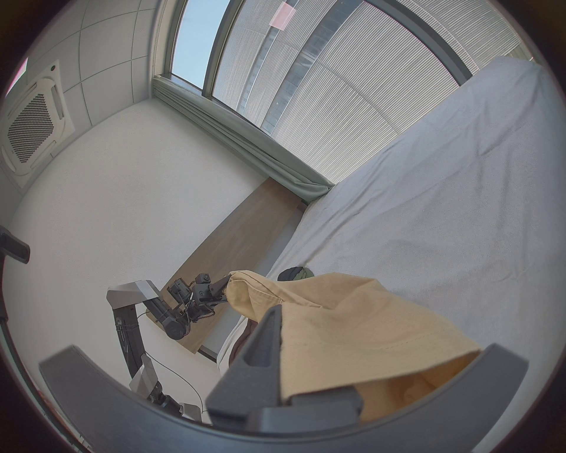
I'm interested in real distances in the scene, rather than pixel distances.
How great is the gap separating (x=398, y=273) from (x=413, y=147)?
600mm

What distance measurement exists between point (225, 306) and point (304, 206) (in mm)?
1109

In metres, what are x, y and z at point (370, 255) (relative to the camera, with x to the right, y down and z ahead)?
(0.236, 0.078, 0.372)

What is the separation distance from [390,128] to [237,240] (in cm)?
133.6

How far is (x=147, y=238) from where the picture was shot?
2.725 feet

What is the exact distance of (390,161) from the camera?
0.613m

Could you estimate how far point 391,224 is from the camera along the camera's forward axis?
1.225 feet

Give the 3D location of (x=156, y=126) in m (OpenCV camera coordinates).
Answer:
(-1.355, -1.078, 1.164)

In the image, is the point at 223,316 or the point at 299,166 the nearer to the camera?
the point at 223,316

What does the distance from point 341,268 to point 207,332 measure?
0.864 m

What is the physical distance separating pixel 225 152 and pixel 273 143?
54.3 centimetres

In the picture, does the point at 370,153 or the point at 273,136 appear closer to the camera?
the point at 370,153

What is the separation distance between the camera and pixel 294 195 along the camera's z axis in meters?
1.483

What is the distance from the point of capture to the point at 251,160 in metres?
1.317

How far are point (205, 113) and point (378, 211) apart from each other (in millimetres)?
1664

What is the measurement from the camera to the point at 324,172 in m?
1.265

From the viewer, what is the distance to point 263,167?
1.318m

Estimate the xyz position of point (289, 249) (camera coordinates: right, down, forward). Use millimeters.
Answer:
(48, 148, 1000)

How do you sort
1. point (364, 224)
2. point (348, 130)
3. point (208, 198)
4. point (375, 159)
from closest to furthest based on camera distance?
point (364, 224)
point (375, 159)
point (348, 130)
point (208, 198)

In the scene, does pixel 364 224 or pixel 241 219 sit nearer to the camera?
pixel 364 224

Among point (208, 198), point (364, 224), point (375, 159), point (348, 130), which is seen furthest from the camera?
point (208, 198)

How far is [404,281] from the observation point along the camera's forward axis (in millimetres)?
240

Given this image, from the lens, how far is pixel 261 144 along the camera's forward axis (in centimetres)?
120.4
